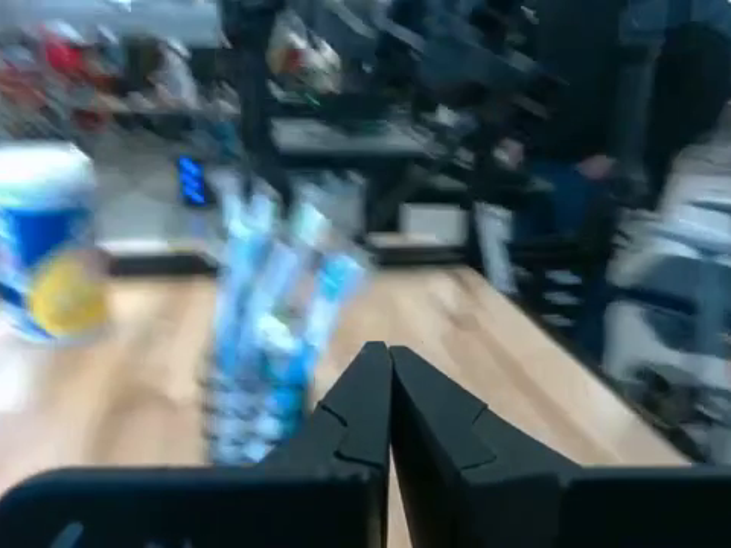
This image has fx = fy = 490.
1. Guess how far point (341,347) is from the lens.
~64.7 cm
2. Guess how far point (425,425) is from the lens.
~7.3 cm
3. Guess how far point (378,455) is from the lens.
~6.1 cm
4. Guess how far point (38,299) is from the lens.
~56.0 cm
5. Guess how far point (75,395) is from the lens.
~50.5 cm
6. Guess how far point (384,402) is from the lens.
~7.7 cm
7. How far is point (38,299) located from point (425,425)?
~62.8 cm
